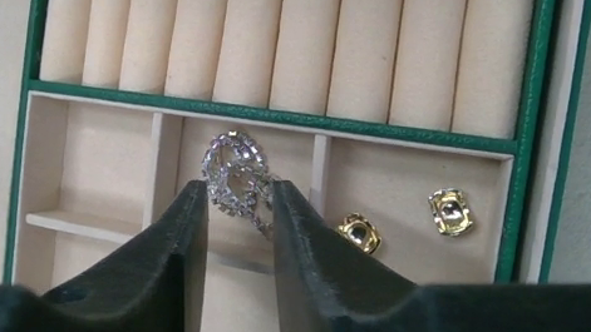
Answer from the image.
Prompt: If the photo were rotated 360 degrees, which side would the jewelry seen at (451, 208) end up on, right or left?
Response: right

Prompt: Which direction, left or right, do you sweep the jewelry to get it farther from the gripper, as the camera sees it?
Response: right

